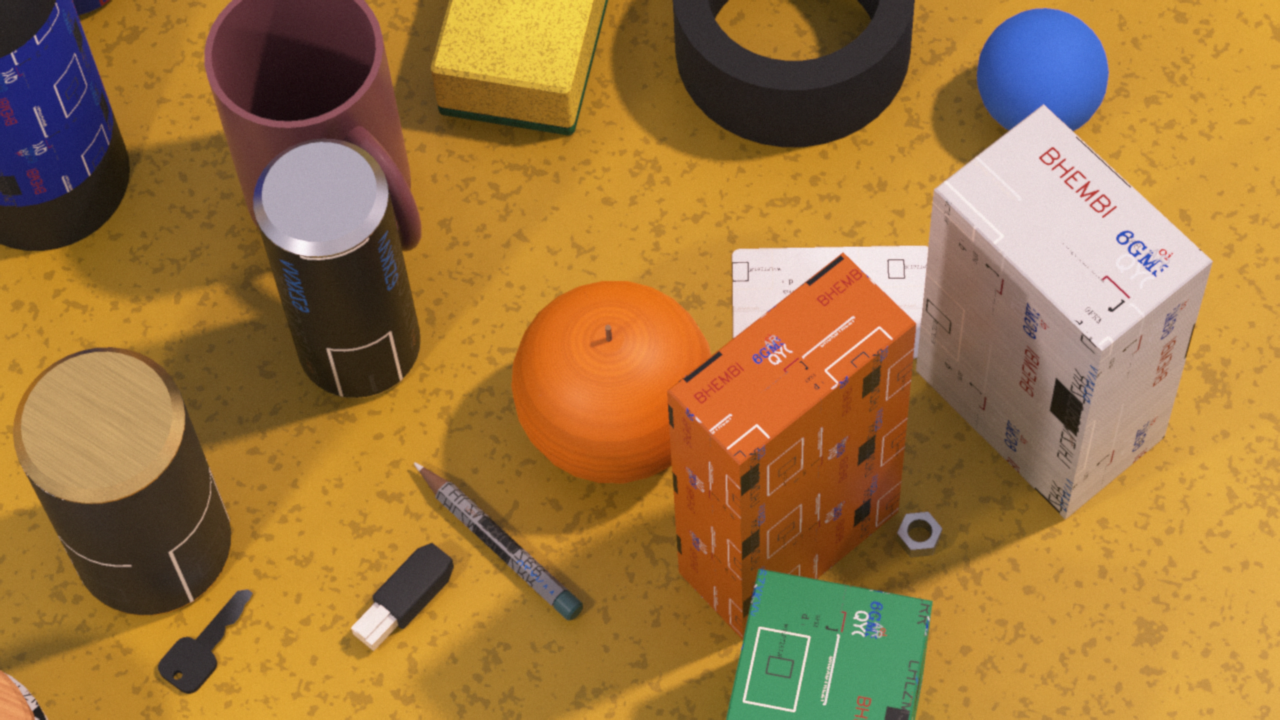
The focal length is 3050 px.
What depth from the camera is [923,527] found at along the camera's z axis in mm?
1260

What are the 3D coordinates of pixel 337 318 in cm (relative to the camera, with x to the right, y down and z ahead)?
(-12.2, -1.7, 122.7)

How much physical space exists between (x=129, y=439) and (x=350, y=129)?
171 millimetres

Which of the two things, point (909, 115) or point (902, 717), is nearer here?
point (902, 717)

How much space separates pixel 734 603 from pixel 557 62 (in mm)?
262

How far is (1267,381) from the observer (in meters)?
1.285

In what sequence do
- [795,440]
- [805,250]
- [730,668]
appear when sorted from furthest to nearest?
[805,250] → [730,668] → [795,440]

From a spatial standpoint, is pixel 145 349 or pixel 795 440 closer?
pixel 795 440

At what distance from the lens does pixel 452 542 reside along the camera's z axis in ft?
4.152

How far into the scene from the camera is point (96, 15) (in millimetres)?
1390

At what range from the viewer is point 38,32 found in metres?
1.208

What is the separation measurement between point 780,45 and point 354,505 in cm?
28.8

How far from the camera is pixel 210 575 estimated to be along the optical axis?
124.9 centimetres

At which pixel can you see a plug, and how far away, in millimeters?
(404, 594), 1241 millimeters

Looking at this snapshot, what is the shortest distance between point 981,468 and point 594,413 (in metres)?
0.172

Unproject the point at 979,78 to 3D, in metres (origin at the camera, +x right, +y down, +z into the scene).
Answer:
(0.147, -0.122, 1.319)

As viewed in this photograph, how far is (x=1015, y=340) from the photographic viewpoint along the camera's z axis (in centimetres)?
118.2

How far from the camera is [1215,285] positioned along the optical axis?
4.286ft
